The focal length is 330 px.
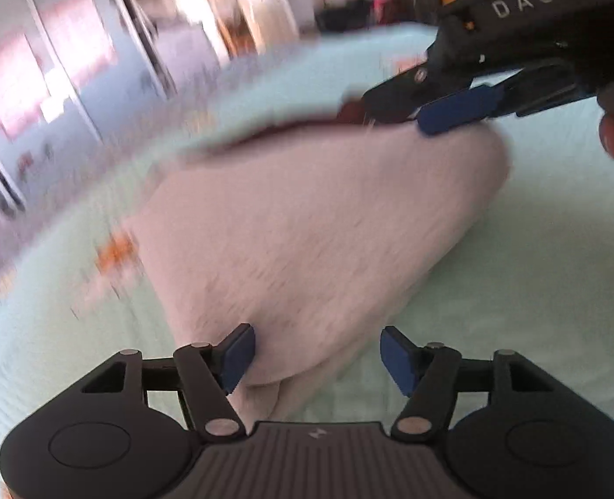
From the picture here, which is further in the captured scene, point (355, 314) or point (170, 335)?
point (170, 335)

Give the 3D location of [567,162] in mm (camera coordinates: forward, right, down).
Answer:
(193, 208, -71)

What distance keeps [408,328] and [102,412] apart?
0.144 m

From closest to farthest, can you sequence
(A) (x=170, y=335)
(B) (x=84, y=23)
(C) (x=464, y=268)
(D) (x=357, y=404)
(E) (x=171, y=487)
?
(E) (x=171, y=487) → (D) (x=357, y=404) → (C) (x=464, y=268) → (A) (x=170, y=335) → (B) (x=84, y=23)

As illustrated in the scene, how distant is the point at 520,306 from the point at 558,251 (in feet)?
0.158

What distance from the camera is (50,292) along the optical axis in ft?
1.184

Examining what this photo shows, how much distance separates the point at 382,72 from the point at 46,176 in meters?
2.141

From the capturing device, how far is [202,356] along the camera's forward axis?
10.2cm

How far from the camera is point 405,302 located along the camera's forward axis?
173mm

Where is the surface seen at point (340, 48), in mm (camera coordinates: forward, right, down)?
(663, 76, -476)

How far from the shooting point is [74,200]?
0.645 meters

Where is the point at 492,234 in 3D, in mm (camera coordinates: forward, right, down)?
(179, 115, -10)

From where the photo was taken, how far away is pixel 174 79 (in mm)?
1886

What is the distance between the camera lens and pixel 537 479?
35 mm

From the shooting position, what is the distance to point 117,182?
1.812 feet

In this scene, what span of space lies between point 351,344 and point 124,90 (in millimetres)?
2302

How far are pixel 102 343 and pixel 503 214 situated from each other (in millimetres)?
336

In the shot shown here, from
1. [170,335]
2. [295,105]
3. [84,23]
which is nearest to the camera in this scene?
[170,335]

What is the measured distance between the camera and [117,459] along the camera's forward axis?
45mm

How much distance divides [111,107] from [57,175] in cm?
57.2

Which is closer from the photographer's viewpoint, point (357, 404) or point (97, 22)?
point (357, 404)

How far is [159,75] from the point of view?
1824 millimetres

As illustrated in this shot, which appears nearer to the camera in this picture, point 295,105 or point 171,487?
point 171,487
